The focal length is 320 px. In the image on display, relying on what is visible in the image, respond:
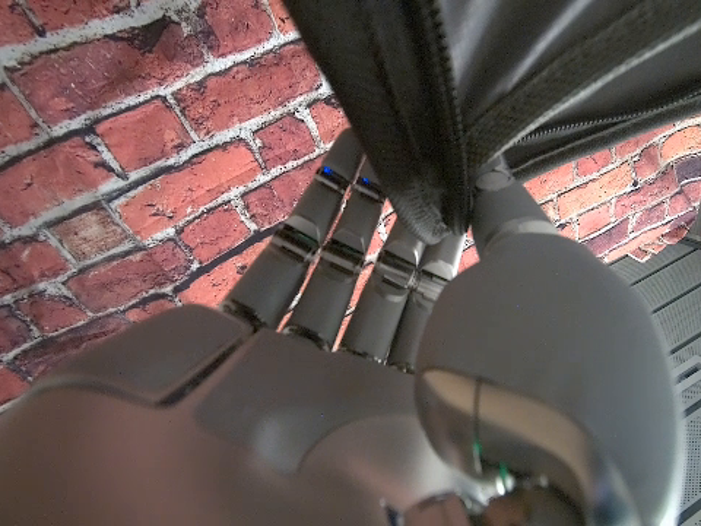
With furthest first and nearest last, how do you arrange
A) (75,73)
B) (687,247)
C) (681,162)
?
(687,247) > (681,162) > (75,73)

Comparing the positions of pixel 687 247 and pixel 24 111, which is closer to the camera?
pixel 24 111

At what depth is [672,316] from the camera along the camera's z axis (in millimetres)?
1328

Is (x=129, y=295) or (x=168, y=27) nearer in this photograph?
(x=168, y=27)

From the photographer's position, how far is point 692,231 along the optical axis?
1.622 m

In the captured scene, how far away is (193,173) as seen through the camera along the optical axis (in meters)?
0.487

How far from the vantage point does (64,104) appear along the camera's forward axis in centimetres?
42.5

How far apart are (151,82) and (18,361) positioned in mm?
461

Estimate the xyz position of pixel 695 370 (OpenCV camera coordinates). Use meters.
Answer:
(1.404, 0.403, 1.110)

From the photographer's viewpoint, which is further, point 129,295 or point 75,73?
point 129,295

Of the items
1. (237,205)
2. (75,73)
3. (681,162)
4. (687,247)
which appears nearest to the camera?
(75,73)

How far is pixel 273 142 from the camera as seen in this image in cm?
50.8

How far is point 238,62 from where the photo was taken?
460 mm

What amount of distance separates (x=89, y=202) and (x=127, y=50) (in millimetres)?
176

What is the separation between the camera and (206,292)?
0.544 metres

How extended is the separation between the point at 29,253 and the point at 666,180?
3.970ft

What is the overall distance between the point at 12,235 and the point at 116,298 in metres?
0.132

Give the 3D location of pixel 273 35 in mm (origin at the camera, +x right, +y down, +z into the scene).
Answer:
(-97, -277, 461)

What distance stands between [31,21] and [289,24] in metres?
0.262

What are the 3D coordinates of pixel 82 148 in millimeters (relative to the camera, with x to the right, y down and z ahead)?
(-308, -123, 440)

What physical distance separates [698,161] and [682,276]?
1.236 meters

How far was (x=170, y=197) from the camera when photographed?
484 mm

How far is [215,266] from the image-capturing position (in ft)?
1.763
